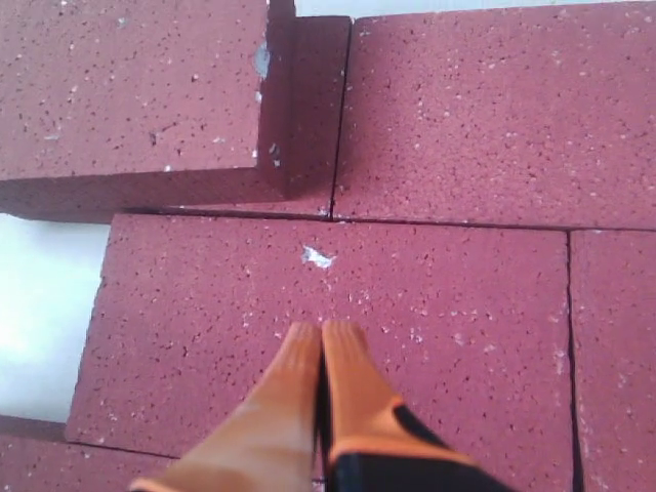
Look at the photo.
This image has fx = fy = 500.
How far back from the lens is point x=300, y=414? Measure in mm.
Approx. 77 millimeters
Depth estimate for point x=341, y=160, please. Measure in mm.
Approx. 266 millimeters
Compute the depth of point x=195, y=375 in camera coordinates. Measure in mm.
Approx. 253 millimeters
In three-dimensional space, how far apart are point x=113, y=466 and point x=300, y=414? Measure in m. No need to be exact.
Approx. 0.22 meters
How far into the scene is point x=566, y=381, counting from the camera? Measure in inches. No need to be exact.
Approx. 9 inches
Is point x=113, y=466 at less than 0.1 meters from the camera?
No
